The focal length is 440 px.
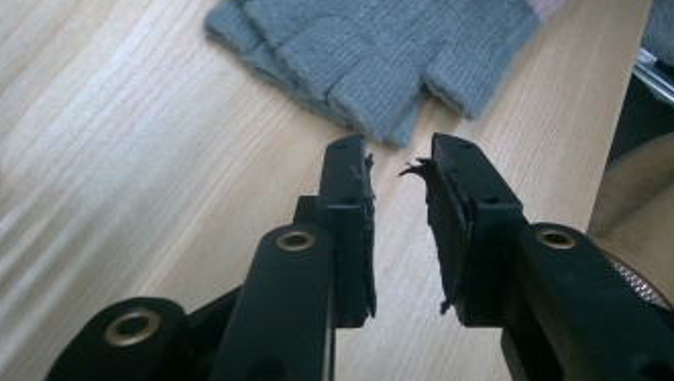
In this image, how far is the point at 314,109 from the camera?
0.573 ft

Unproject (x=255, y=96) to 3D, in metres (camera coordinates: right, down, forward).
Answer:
(-0.031, -0.036, 0.174)

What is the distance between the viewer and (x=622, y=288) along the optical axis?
6.1cm

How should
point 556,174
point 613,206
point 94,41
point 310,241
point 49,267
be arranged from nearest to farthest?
point 310,241 → point 49,267 → point 94,41 → point 556,174 → point 613,206

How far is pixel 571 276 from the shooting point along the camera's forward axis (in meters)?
0.064

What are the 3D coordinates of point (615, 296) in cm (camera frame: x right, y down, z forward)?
(3.9, 1.5, 5.9)

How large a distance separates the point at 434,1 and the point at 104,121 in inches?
5.66

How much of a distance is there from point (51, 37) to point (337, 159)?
5.13 inches

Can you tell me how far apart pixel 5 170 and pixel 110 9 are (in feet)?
0.230

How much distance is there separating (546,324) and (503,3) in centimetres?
18.3

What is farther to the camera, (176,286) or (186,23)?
(186,23)

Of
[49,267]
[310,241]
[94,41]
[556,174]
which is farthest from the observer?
[556,174]

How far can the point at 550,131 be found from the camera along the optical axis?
197mm

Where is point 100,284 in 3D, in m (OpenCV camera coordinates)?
(-0.074, 0.029, 0.144)

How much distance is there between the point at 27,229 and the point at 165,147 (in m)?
0.048

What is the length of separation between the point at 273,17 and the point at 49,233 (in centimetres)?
10.8

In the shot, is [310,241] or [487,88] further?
[487,88]

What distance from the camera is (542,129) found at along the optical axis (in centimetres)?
19.6

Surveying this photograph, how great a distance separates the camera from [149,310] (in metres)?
0.065

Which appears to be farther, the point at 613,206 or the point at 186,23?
the point at 613,206

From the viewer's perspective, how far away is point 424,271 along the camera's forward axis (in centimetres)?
16.6

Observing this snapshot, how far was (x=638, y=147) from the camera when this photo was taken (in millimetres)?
284

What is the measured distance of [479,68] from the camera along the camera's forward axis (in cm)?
18.4
